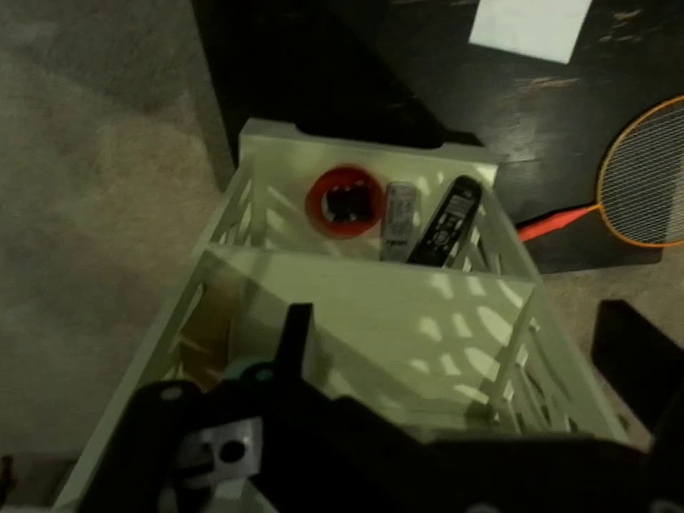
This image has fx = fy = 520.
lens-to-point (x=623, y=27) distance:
0.81 meters
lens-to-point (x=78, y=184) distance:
1.42 meters
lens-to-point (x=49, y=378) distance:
1.78 meters
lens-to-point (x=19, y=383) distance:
1.80 meters
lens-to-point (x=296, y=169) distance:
0.85 meters
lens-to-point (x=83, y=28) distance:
1.22 meters
